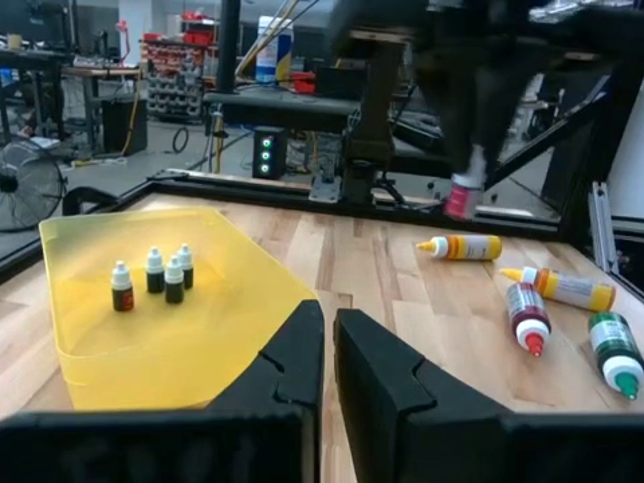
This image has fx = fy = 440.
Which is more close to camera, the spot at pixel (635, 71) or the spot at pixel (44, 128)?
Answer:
The spot at pixel (635, 71)
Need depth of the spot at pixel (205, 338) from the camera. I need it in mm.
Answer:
About 312 millimeters
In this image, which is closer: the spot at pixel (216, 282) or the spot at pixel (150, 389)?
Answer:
The spot at pixel (150, 389)
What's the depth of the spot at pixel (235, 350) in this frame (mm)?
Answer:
About 332 millimeters
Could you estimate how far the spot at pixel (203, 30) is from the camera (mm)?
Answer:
About 4388 millimeters
